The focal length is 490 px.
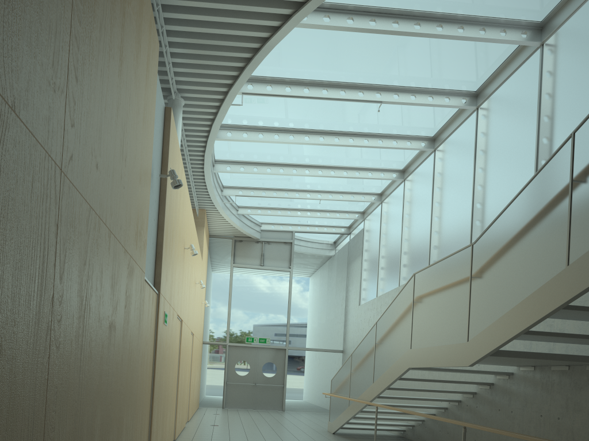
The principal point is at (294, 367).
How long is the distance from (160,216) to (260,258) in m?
11.1

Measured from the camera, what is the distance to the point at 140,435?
15.6 ft

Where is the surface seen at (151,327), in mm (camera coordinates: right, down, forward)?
(-1487, -412, 5083)

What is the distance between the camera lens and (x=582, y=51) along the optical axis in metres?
5.80

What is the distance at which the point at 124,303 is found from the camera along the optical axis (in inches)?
140

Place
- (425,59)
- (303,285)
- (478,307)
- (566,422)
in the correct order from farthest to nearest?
(303,285) → (425,59) → (566,422) → (478,307)

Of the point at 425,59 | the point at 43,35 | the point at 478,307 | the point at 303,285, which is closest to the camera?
the point at 43,35

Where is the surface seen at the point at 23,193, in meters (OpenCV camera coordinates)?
(-0.97, -0.62, 1.74)

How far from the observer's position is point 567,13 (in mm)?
6089

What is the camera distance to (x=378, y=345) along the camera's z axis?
7.82 metres

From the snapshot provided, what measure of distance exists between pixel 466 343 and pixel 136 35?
3.83 metres

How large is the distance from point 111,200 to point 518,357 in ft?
12.7

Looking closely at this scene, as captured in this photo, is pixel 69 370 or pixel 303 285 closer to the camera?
pixel 69 370

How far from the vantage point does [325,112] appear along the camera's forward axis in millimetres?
8838

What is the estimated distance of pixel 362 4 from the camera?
20.1 ft

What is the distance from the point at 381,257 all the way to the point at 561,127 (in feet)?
23.1

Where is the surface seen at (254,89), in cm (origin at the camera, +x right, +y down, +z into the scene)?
(-63, -441, 775)

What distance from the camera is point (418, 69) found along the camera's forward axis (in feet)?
24.7

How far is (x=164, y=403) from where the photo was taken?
6.39m

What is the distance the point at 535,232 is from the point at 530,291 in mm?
479

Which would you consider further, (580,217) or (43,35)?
(580,217)

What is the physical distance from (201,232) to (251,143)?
3514 mm

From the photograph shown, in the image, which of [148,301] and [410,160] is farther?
[410,160]
